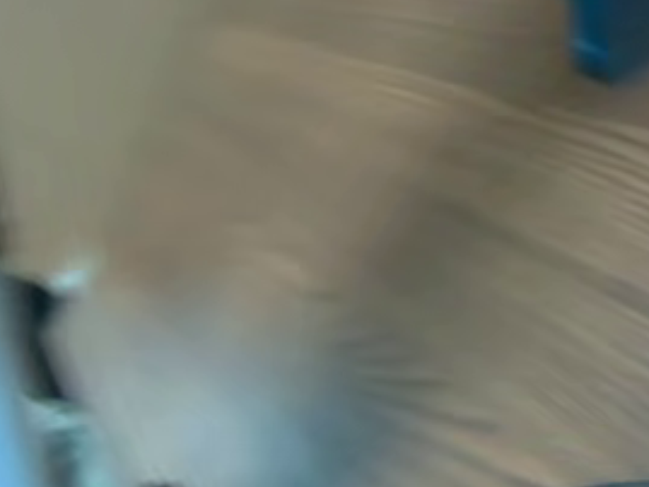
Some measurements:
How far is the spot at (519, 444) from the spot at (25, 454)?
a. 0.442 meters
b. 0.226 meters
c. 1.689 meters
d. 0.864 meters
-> b
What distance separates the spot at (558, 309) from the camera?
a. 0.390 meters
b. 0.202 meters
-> a
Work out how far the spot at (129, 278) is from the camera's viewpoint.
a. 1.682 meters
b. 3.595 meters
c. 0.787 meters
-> c
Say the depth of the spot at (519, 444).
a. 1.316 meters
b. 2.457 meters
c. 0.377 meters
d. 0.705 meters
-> c
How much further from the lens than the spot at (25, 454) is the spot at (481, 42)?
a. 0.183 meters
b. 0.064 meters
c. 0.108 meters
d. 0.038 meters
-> a
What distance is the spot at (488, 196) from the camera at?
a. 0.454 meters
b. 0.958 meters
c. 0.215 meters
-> a
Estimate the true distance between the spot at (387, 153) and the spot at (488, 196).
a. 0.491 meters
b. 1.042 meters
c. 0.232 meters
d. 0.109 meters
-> d
